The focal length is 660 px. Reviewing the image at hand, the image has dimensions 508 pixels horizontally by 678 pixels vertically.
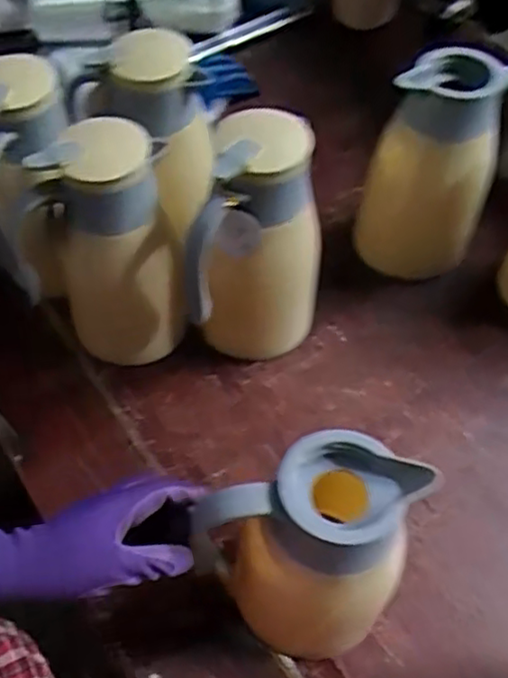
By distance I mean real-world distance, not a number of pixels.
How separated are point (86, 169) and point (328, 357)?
346 mm

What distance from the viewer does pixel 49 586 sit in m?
0.430

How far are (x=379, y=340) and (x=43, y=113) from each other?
44.5 centimetres

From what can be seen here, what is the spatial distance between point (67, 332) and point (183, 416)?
0.219 m

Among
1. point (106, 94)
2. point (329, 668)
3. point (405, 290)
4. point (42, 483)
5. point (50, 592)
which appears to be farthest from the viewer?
point (405, 290)

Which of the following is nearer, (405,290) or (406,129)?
(406,129)

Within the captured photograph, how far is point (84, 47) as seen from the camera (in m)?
1.269

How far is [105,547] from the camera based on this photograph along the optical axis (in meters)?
0.449

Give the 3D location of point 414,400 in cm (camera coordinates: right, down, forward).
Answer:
(18.0, 7.1, 75.6)

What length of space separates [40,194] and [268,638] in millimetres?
476

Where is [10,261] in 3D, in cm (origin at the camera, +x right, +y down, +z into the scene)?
(-26.4, -8.2, 71.9)

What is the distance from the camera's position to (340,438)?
468mm

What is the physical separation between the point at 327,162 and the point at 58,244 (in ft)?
1.458

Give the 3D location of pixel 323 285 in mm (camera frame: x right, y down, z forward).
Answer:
(85, -62, 847)

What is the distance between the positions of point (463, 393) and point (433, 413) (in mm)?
47

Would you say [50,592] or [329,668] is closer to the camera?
[50,592]

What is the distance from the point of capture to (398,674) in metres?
0.584

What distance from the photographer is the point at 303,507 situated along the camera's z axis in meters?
0.443

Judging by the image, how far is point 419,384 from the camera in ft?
2.512

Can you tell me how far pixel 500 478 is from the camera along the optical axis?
711mm

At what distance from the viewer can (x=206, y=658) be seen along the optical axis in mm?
583

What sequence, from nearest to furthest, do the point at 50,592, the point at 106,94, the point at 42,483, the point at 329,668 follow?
the point at 50,592
the point at 329,668
the point at 42,483
the point at 106,94

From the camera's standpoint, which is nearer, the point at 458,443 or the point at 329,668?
the point at 329,668
